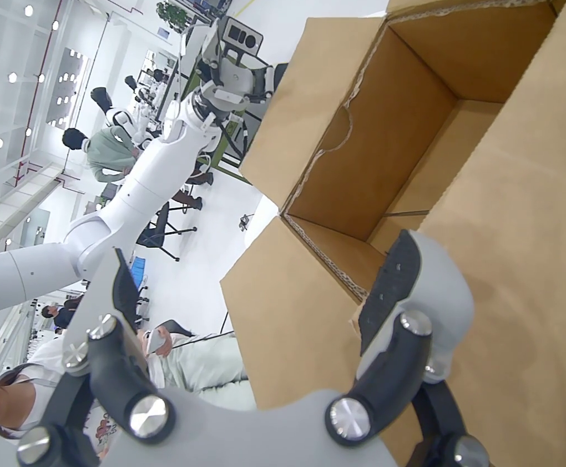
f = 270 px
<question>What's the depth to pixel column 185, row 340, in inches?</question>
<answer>36.2 inches</answer>
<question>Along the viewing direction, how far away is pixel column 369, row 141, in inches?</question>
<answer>12.2 inches</answer>
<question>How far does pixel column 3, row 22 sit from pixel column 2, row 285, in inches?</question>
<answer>265.0 inches</answer>
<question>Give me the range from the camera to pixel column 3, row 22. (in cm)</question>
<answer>368.0 centimeters</answer>
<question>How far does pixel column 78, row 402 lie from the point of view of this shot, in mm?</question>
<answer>62 millimeters</answer>
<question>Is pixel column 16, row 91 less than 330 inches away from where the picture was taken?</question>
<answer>yes</answer>
